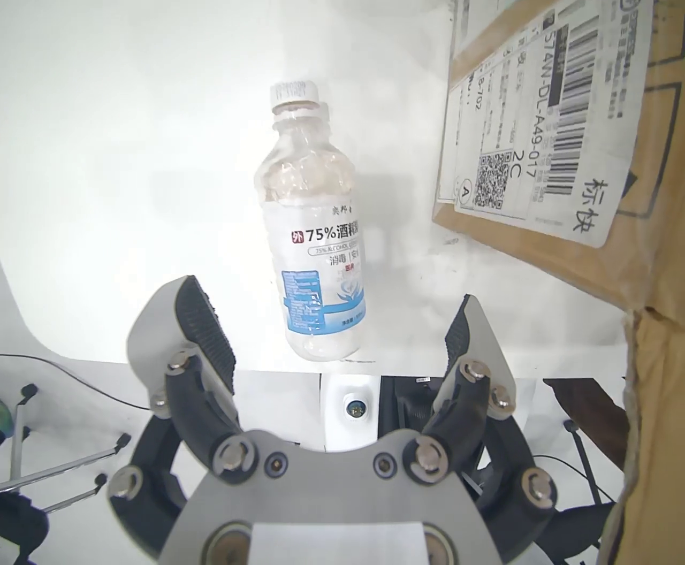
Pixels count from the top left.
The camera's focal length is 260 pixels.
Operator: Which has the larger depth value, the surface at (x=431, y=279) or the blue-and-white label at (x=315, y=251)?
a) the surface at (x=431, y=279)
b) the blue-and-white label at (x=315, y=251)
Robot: a
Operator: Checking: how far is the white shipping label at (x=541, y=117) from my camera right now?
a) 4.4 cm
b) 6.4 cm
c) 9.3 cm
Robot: c
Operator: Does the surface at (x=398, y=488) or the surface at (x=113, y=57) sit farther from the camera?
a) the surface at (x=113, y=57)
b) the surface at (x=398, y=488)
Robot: a
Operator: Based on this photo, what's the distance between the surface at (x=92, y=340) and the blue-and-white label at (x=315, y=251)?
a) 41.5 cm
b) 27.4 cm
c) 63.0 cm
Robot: b
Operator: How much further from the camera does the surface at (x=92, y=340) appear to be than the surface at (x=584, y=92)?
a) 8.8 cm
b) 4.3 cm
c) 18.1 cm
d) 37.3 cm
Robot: c
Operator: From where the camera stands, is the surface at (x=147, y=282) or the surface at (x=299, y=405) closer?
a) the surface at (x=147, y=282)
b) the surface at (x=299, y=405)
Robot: a
